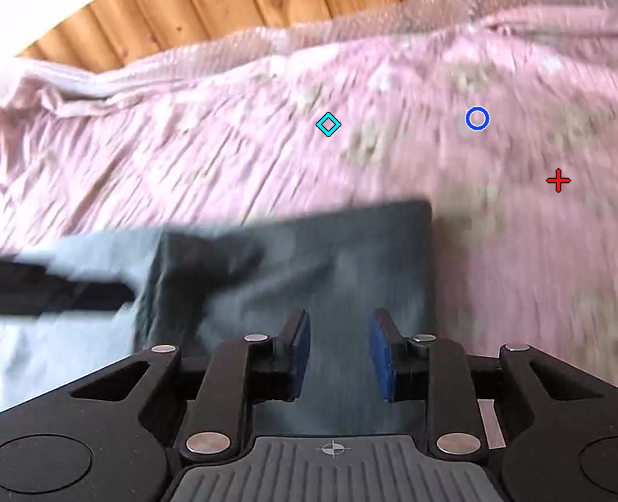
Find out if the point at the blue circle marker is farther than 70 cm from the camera no
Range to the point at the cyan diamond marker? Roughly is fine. ~43 cm
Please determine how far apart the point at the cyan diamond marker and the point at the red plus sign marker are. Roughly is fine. ~24 cm
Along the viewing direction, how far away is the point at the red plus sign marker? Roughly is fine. ~28 cm
